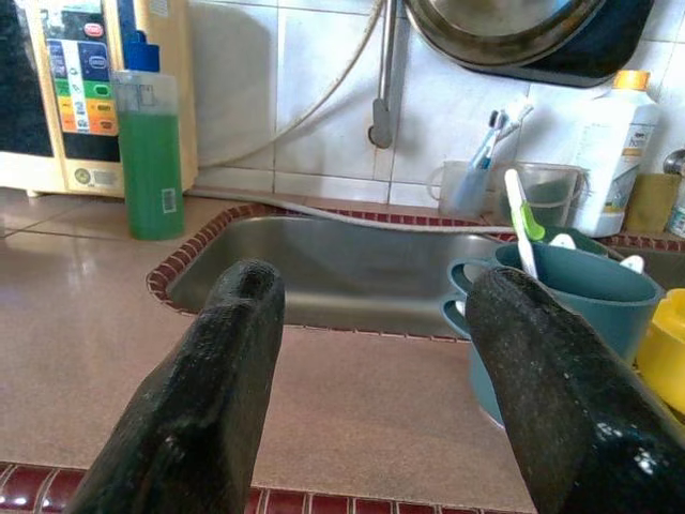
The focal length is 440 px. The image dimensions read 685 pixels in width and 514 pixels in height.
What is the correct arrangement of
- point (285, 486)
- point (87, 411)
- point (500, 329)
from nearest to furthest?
point (500, 329)
point (285, 486)
point (87, 411)

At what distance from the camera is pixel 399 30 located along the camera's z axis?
2.060ft

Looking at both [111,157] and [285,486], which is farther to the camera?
[111,157]

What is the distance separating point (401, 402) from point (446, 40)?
0.517m

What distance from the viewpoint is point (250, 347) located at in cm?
7.2

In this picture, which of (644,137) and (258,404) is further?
(644,137)

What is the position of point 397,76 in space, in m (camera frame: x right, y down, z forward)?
(0.076, -0.270, 0.650)

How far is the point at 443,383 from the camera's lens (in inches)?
11.08

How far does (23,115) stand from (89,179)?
0.099 meters

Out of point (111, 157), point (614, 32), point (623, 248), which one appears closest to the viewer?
point (111, 157)

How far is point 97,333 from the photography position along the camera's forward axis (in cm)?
30.7

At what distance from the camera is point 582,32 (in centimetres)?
57.8

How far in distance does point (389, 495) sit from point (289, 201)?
529 mm

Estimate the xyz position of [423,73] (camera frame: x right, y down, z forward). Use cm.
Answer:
(11.4, -27.4, 64.8)

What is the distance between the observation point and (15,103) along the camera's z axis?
1.654 ft

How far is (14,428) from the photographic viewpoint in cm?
22.4

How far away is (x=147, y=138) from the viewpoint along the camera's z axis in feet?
1.432

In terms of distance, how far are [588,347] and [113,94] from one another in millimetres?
484

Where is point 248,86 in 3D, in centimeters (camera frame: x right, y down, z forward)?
(-15.1, -26.0, 66.1)

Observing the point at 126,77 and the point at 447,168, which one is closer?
the point at 126,77

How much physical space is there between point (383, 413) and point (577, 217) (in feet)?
1.703

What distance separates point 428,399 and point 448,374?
0.104 ft

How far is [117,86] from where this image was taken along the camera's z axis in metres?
0.422
